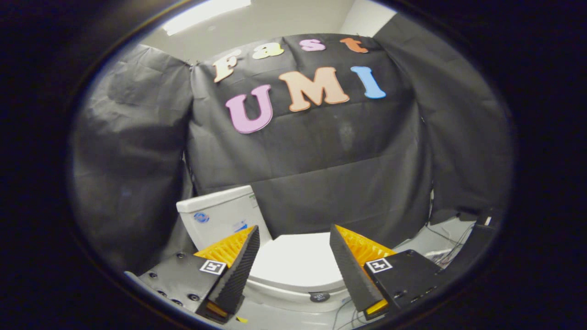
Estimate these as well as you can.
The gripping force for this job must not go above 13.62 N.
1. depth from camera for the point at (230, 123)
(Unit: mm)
About 822 millimeters
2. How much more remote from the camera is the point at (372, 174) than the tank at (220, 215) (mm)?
About 274 millimeters
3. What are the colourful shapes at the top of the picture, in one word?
Letters
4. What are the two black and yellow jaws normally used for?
Gripping and holding objects
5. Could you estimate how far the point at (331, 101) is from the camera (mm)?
About 720 millimeters
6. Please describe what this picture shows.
A fisheye view shows two black and yellow gripper jaws in front of a white fixture, with a black cloth backdrop carrying the words "Fast UMI" behind it.
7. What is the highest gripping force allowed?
13.62 N
